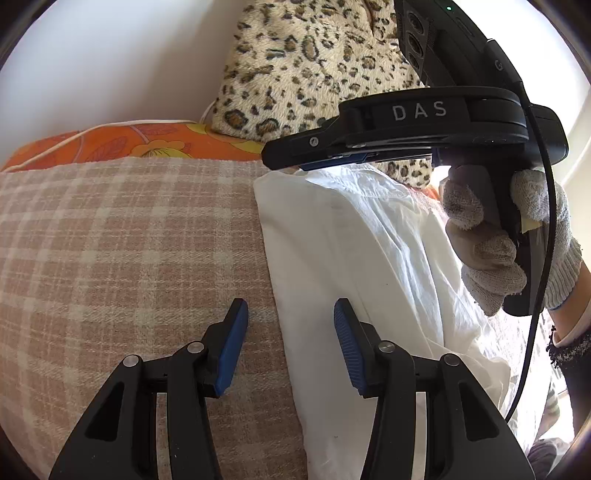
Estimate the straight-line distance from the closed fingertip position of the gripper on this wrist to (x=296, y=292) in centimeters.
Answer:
1.5

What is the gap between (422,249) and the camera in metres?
0.22

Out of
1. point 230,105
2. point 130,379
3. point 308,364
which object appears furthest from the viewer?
point 230,105

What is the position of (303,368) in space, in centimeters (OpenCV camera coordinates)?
(0.7, 7.2, 11.8)

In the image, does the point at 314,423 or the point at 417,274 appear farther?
the point at 417,274

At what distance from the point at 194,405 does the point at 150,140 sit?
262 mm

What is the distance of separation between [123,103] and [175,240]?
328 millimetres

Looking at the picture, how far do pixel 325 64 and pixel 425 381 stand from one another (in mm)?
318

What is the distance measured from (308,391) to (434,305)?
0.474 feet

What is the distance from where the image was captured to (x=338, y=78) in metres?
0.23

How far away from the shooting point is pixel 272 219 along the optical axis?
173 millimetres

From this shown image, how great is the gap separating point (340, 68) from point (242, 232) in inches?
9.80

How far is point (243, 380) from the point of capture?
10.6cm

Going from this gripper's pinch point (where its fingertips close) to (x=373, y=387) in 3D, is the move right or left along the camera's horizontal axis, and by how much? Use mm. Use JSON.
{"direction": "right", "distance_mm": 28}

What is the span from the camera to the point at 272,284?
5.80 inches

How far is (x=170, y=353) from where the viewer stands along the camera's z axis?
0.10 meters

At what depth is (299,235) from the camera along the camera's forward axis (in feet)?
0.54

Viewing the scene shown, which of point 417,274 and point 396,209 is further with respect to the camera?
point 396,209

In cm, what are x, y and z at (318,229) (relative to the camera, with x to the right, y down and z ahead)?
(2.0, -1.2, 16.7)

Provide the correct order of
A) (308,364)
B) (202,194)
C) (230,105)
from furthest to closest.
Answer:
(230,105), (202,194), (308,364)

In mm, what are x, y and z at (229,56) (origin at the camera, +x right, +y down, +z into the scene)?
(-74, -223, 191)

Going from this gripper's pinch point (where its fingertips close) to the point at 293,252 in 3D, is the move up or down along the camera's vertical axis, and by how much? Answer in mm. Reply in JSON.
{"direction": "up", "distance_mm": 29}

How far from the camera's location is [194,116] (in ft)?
1.02

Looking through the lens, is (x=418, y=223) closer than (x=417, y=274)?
No

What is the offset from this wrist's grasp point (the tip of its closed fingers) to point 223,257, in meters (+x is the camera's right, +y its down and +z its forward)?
(-0.046, -0.026, 0.017)

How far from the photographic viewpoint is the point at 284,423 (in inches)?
3.82
